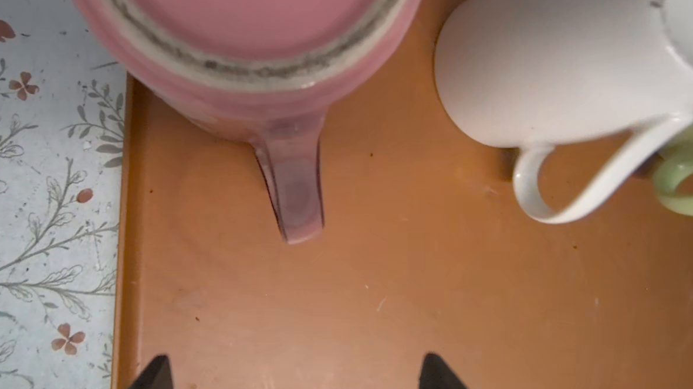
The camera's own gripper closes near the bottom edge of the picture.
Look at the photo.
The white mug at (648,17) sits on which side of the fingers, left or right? Right
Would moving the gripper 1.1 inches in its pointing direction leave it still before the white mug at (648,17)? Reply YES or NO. YES
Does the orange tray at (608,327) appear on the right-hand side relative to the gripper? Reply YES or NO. YES
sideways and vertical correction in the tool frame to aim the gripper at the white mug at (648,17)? Right 10.4 centimetres and up 6.9 centimetres
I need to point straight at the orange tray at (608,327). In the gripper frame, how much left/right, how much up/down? Right 18.1 centimetres and down 9.8 centimetres
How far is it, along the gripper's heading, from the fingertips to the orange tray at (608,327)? 9.7 centimetres
